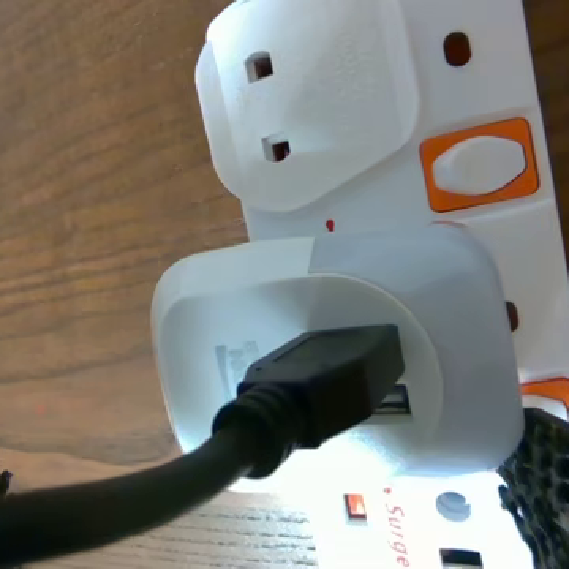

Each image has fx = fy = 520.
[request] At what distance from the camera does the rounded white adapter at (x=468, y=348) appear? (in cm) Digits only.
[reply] 8.1
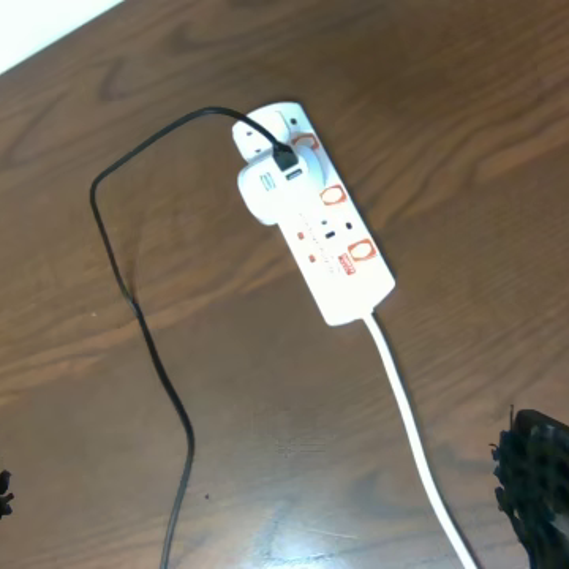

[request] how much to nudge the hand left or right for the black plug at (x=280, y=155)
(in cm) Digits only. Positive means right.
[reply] 3.9
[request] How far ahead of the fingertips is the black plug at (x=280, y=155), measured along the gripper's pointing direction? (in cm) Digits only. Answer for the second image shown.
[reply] 34.9
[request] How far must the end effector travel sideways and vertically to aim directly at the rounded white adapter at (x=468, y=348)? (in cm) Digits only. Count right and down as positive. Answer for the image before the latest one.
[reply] [3.8, -2.8]
